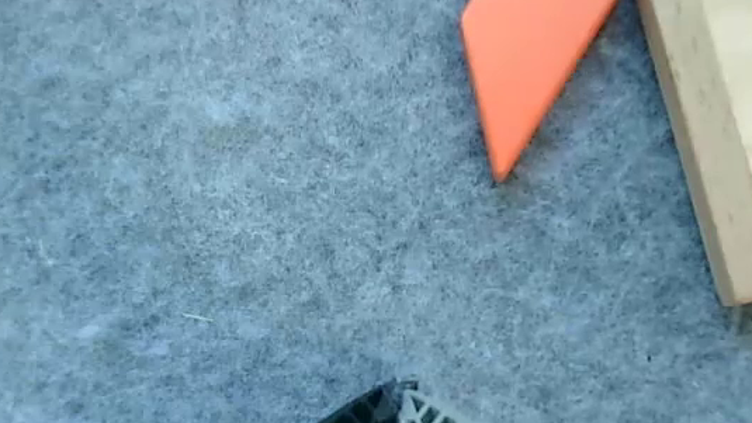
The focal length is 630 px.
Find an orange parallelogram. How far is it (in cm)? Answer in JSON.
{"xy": [532, 21], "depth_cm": 12.6}
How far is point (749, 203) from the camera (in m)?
0.121
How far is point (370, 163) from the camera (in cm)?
13.8
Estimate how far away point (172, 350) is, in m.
0.140
